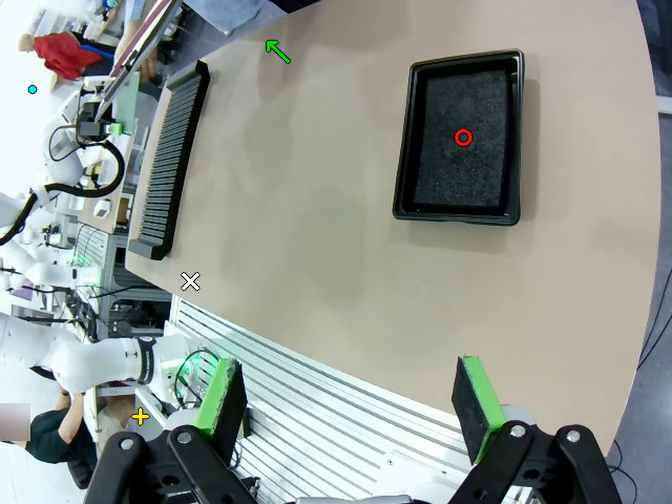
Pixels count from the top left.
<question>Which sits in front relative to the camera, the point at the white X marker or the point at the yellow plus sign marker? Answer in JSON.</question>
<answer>{"answer": "point at the white X marker"}</answer>
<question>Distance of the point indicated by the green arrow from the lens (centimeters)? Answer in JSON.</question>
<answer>{"answer_cm": 66.3}</answer>
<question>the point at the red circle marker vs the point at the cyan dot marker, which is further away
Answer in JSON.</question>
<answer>{"answer": "point at the cyan dot marker"}</answer>
